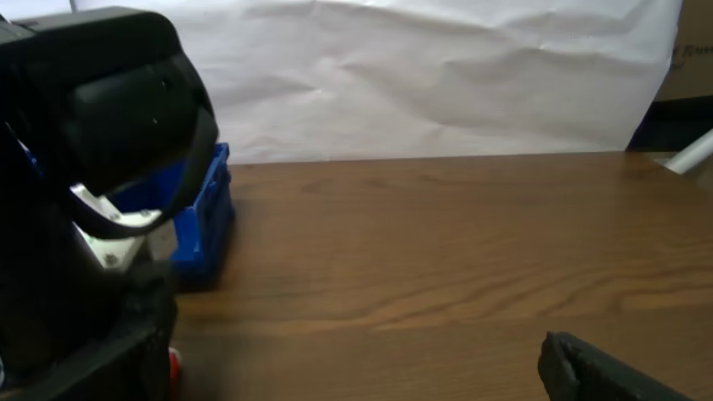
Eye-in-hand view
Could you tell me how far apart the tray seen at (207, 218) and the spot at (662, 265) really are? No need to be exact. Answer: 45 centimetres
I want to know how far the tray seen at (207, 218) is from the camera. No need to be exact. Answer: 37 centimetres
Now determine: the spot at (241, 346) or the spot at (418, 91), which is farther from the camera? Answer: the spot at (418, 91)
